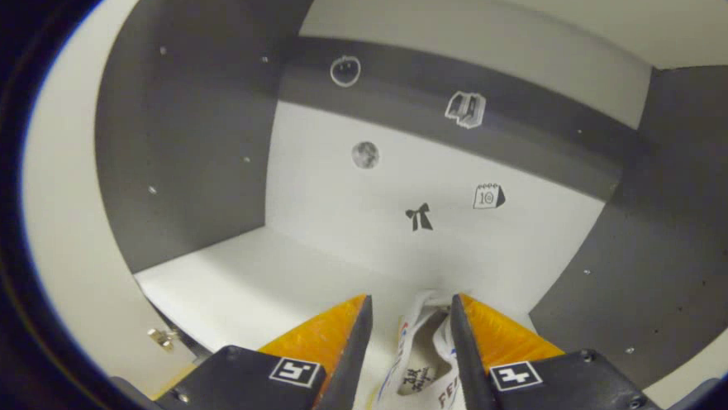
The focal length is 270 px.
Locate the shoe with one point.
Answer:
[420, 375]

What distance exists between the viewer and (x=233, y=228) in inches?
14.61

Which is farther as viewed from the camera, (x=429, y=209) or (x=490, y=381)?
(x=429, y=209)

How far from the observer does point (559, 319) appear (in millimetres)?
249

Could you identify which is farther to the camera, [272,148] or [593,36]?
[272,148]

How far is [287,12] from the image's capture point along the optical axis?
0.846 ft

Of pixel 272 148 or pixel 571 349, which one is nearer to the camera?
pixel 571 349

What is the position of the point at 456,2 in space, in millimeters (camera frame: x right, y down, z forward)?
(97, -281, 218)

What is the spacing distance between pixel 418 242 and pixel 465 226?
0.072 m

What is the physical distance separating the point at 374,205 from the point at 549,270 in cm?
27.6

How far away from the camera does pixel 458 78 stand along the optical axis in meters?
0.259

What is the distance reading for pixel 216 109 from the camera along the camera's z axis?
0.847ft

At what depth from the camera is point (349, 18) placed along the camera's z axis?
0.899 ft

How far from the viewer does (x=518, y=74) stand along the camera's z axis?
0.749ft

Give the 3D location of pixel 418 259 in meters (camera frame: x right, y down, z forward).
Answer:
(0.077, 0.089, 0.369)

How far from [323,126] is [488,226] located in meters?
0.267

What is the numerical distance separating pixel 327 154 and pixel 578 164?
0.327 m

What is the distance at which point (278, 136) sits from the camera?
374 millimetres
